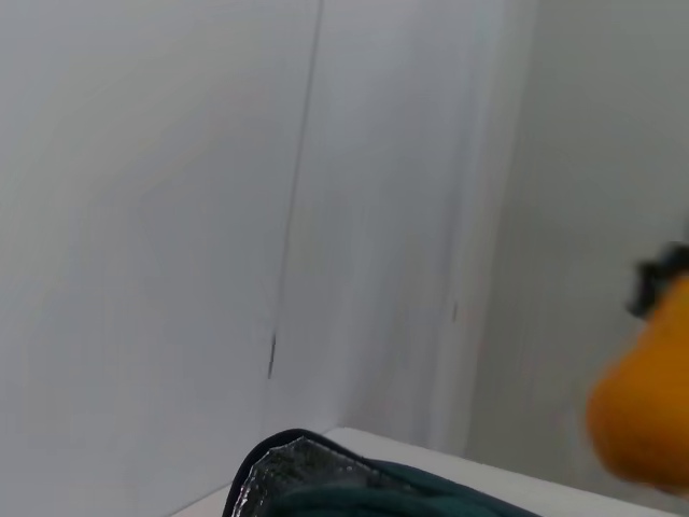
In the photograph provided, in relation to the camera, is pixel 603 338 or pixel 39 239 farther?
pixel 603 338

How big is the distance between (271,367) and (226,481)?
0.405 ft

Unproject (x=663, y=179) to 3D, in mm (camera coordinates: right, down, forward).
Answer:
(777, -197, 1578)

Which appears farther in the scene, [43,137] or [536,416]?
[536,416]

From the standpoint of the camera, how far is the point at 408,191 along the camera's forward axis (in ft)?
3.33

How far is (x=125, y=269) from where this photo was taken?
48.2 centimetres

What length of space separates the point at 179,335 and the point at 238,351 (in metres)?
0.10

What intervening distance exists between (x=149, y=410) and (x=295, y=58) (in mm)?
359

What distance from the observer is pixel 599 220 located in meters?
1.64

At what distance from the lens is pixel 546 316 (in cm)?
169.5

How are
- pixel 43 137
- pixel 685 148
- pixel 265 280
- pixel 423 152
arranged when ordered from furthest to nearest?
pixel 685 148 → pixel 423 152 → pixel 265 280 → pixel 43 137

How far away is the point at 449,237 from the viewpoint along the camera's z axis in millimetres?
1279

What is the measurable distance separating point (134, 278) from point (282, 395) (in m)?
0.30

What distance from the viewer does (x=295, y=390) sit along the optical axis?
2.538 feet

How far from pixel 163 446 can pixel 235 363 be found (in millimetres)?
111

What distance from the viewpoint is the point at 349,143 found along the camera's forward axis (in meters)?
0.79

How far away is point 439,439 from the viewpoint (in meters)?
1.50

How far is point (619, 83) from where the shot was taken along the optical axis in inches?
63.91

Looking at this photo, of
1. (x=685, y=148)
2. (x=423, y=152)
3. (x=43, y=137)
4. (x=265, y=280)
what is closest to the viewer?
(x=43, y=137)

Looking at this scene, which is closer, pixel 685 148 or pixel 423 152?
pixel 423 152

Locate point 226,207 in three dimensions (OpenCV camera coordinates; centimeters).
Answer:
(-9.9, -4.9, 58.4)

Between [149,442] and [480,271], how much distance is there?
3.877ft

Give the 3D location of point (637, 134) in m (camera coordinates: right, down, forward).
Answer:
(0.727, -0.310, 1.604)
